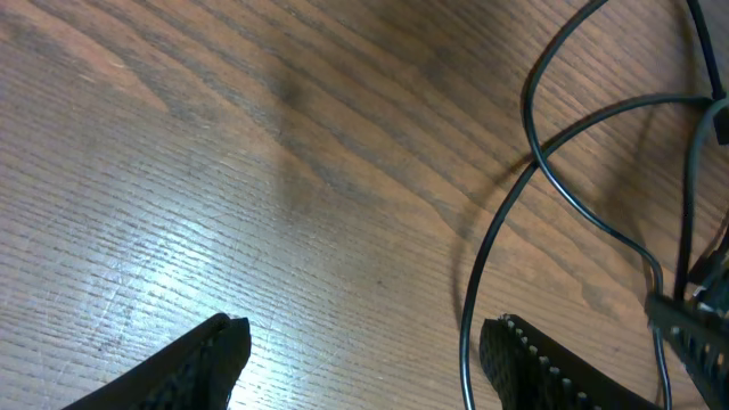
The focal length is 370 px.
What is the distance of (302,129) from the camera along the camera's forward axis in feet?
0.56

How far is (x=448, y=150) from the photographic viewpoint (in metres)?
0.19

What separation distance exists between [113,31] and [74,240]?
90mm

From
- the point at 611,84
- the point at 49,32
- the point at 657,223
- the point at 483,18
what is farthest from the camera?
the point at 657,223

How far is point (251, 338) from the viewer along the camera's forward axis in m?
0.18

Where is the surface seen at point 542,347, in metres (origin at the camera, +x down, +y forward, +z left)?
(0.029, 0.074, -0.035)

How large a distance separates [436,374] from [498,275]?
6.6cm

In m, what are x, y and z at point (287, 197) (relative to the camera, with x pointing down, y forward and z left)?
(-0.004, 0.175, 0.037)

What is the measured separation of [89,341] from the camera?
0.17 meters

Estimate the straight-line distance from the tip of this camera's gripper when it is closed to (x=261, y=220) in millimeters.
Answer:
96

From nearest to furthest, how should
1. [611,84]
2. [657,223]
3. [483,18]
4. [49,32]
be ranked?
[49,32] → [483,18] → [611,84] → [657,223]

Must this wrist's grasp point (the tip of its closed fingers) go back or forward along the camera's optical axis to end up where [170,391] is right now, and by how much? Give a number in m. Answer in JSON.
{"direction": "back", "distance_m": 0.030}

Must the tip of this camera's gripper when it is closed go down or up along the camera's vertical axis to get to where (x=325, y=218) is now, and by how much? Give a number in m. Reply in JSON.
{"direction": "up", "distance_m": 0.028}

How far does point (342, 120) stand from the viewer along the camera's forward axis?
17.4 centimetres

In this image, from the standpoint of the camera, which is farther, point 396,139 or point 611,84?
point 611,84

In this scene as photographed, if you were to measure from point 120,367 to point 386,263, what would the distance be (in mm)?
135

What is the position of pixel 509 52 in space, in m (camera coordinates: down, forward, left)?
(-0.077, 0.186, -0.072)

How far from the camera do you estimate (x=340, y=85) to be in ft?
0.56

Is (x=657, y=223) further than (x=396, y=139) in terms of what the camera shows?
Yes

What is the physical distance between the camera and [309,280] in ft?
0.60

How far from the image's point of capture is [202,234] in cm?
16.9

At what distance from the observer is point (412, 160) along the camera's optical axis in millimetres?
185

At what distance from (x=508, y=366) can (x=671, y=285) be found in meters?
0.22

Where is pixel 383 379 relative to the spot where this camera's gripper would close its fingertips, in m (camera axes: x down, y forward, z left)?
(0.062, 0.107, -0.010)

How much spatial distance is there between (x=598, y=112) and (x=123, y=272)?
0.25m

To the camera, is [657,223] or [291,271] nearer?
[291,271]
